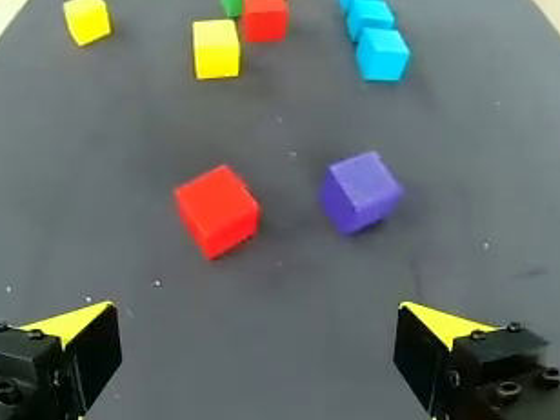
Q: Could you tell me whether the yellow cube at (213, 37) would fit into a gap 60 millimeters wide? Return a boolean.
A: true
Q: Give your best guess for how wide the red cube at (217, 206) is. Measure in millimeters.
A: 33 millimeters
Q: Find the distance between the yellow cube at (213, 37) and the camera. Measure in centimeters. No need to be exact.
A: 25 centimeters
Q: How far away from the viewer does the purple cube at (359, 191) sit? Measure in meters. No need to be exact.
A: 0.19 meters
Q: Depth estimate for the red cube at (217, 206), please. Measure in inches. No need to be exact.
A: 7 inches
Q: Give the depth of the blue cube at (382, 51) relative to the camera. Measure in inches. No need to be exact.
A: 10 inches
